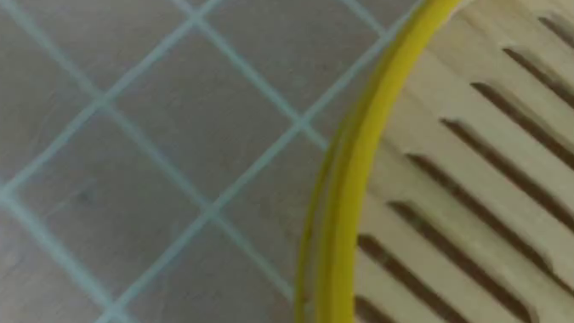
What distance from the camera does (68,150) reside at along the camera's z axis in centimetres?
24.0

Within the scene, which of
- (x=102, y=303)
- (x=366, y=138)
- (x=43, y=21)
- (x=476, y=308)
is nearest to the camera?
(x=366, y=138)

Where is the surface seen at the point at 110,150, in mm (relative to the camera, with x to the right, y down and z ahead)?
(-55, -3, 241)

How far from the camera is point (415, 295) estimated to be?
0.210 m

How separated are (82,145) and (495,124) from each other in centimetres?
12.5

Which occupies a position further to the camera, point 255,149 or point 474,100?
point 255,149

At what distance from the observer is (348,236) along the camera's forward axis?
170 millimetres

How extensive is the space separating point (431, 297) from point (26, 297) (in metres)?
0.119

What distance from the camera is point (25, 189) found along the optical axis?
0.237m

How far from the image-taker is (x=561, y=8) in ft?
0.747

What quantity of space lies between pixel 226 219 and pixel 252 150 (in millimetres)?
24

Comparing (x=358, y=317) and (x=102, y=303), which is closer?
(x=358, y=317)

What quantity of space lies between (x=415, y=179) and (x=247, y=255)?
0.189ft

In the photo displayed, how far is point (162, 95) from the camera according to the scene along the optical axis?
9.71 inches

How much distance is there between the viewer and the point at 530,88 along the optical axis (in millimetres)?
222

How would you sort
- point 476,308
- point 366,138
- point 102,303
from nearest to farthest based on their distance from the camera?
point 366,138, point 476,308, point 102,303

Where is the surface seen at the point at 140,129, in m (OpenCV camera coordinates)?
(-0.046, -0.010, 0.244)

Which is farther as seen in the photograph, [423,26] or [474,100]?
[474,100]

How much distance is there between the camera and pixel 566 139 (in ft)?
0.721

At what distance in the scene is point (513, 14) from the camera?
22.6cm

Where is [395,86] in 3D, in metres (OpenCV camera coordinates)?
(0.025, -0.017, 0.181)

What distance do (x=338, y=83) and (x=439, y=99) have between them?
0.137 feet
